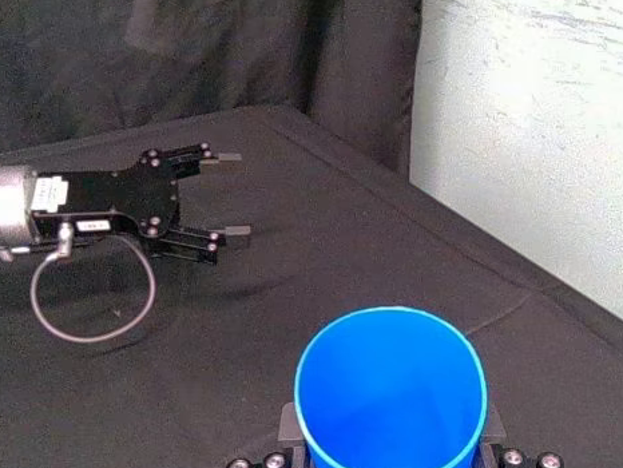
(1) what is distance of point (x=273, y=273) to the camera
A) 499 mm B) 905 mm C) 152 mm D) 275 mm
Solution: A
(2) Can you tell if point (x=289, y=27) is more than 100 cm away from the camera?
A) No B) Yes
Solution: A
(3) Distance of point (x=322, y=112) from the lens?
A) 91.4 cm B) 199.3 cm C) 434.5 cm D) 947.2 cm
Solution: A
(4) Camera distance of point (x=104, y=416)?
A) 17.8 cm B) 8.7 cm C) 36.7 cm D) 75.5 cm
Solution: C
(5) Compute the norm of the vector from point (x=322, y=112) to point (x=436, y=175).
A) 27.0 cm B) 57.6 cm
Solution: A
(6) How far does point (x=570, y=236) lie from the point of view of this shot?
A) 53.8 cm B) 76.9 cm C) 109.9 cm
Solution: B
